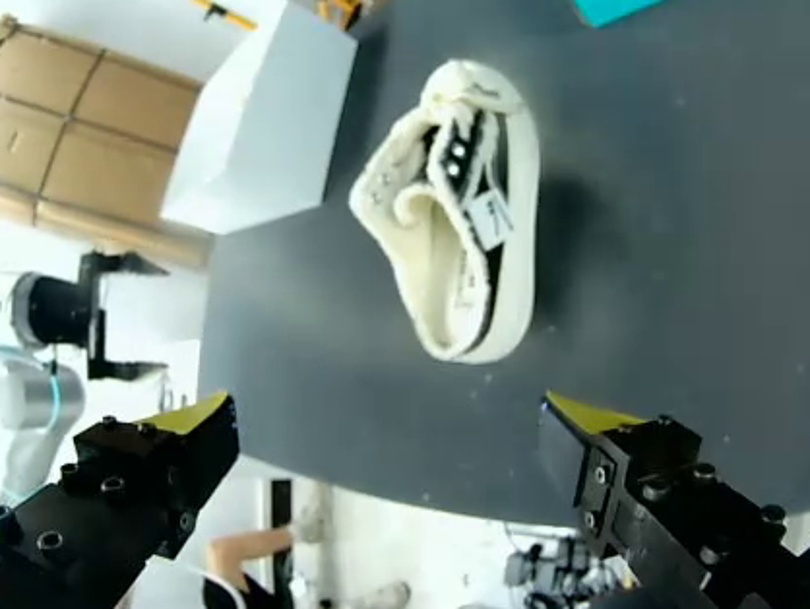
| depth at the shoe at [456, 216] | 24.7cm |
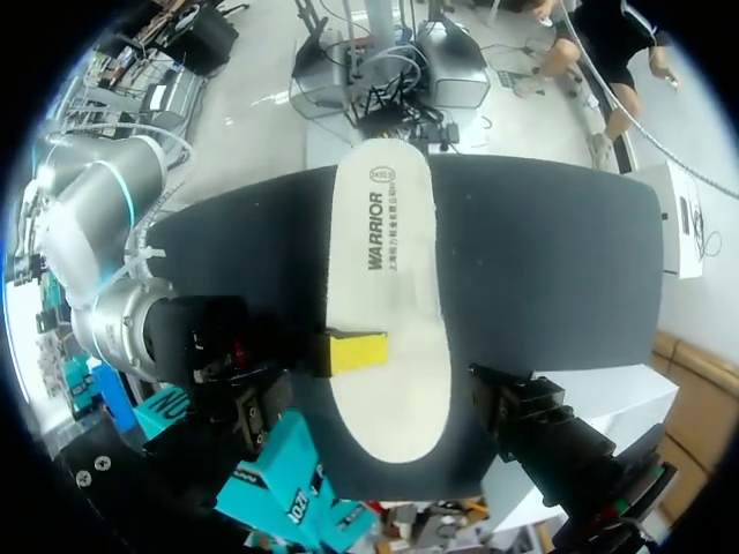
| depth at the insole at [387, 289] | 15.4cm |
